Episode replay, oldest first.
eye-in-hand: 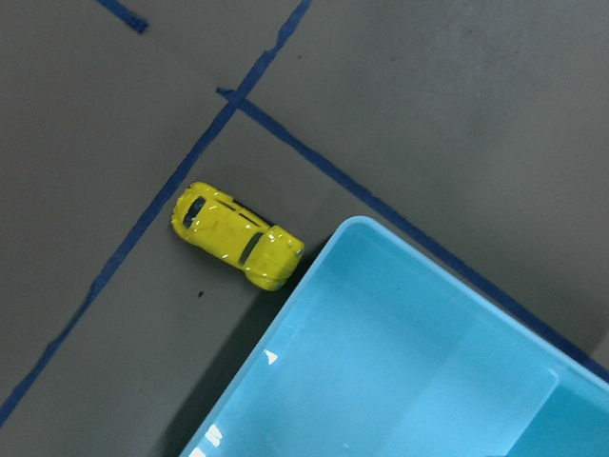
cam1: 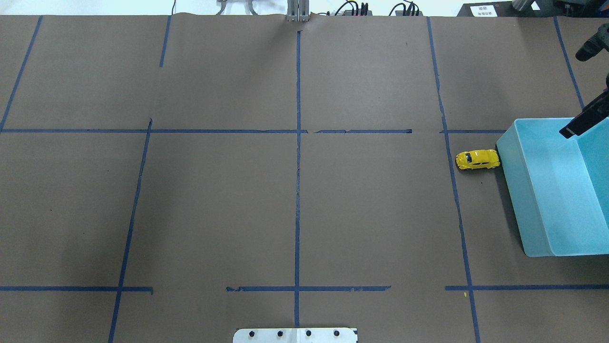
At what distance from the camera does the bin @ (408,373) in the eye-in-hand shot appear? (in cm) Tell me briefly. Somewhere near 36.1cm.
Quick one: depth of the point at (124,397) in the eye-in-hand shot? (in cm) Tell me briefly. I'd estimate 36.5cm.
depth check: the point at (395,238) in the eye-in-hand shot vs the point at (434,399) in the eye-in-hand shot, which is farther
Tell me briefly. The point at (434,399) in the eye-in-hand shot, it's more distant.
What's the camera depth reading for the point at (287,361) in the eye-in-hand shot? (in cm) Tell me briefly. It's 36.1cm away.
